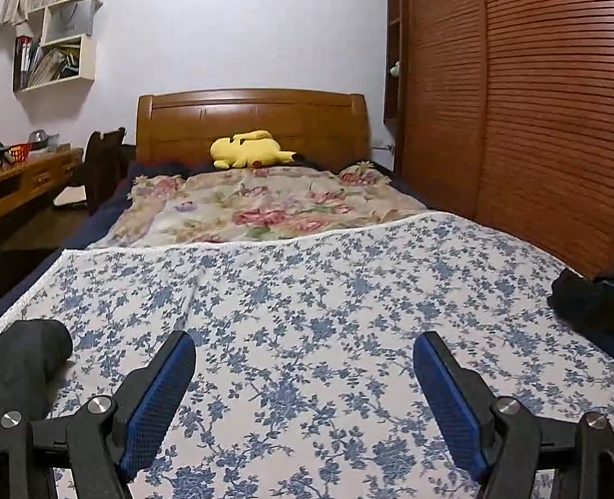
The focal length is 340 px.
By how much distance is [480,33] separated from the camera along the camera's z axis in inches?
39.50

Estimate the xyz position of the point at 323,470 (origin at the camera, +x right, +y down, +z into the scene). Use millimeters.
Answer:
(18, 237, 310)

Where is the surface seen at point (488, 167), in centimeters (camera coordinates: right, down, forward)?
(68.7, -31.1, 113.2)

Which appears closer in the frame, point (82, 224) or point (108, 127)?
point (82, 224)

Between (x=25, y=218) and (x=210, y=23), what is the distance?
1534 mm

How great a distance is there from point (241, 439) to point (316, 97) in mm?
2014

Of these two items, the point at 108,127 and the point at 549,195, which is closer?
the point at 549,195

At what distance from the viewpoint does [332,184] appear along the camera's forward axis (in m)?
1.637

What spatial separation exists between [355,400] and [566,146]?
921 mm

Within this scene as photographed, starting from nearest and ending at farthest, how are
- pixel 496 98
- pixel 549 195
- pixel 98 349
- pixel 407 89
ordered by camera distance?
1. pixel 98 349
2. pixel 549 195
3. pixel 496 98
4. pixel 407 89

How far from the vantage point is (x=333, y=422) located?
0.380 m

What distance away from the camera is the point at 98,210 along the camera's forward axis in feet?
3.910

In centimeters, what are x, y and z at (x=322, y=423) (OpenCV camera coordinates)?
(2.0, 21.2, 37.8)

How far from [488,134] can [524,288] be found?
2.312 feet

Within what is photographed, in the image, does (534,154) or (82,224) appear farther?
(82,224)

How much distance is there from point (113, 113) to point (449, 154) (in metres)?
1.928

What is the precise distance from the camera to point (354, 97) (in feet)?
6.670

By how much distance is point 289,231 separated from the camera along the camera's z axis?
1.066 meters

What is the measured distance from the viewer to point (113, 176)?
1444mm

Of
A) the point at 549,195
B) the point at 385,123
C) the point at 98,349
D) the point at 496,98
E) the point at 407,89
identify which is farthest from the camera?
the point at 385,123

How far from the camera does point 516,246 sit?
0.830 m

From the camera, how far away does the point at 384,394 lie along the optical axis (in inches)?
16.77

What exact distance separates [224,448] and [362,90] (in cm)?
218.7
